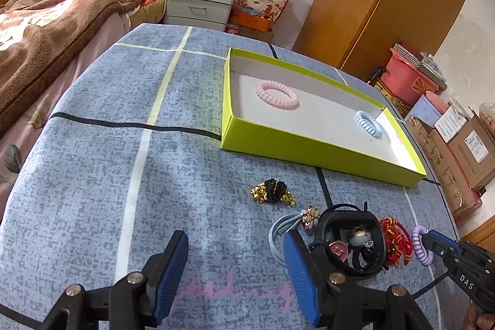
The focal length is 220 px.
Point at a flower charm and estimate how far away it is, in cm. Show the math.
Location: (311, 216)
Endpoints: (307, 230), (313, 206)
Size in the image = √((313 - 307)² + (230 - 206)²) = 25 px
Actual size ≈ 1.8 cm
Depth = focal length · actual size / size in the image = 220 · 1.8 / 25 = 15.8 cm
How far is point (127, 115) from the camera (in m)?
0.17
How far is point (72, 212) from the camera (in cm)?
11.1
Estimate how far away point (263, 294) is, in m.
0.12
